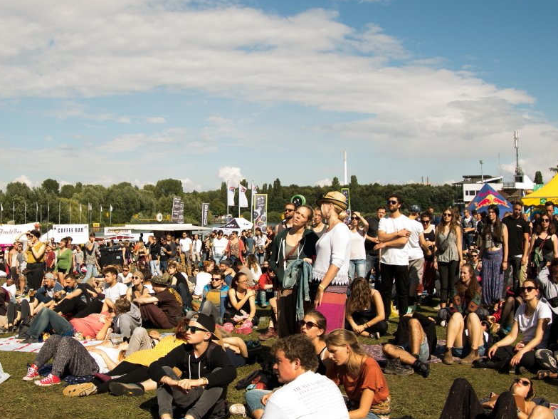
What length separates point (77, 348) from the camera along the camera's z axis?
7022 millimetres

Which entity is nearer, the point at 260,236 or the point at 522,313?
the point at 522,313

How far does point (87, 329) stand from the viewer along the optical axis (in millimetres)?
9896

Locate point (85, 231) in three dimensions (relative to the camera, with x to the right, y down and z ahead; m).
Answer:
(-9.92, 1.15, 32.19)

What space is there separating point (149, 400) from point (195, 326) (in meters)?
1.22

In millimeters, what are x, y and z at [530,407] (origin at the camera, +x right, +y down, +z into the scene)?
(1786, 1417, 4677)

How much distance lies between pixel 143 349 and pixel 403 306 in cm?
370

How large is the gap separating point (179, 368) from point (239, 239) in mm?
15030

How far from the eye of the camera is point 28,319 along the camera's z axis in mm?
10924

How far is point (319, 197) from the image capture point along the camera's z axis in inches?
274

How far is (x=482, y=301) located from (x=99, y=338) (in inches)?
235

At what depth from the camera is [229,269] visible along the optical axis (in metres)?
13.2

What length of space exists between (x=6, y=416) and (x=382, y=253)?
5.54 m

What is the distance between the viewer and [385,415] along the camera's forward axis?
5.29m

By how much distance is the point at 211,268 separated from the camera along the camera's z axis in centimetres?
1335

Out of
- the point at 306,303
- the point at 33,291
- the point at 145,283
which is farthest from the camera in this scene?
the point at 33,291

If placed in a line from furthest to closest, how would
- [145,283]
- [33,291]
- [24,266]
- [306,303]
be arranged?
[24,266], [33,291], [145,283], [306,303]

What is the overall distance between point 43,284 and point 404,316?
6980 mm

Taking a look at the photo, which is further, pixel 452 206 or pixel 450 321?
pixel 452 206

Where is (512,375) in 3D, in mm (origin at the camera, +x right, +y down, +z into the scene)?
(2550, 1832, 7205)

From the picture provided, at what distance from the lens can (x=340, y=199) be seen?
22.5ft

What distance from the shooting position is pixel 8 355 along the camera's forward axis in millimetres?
8574

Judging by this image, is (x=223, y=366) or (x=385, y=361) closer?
(x=223, y=366)
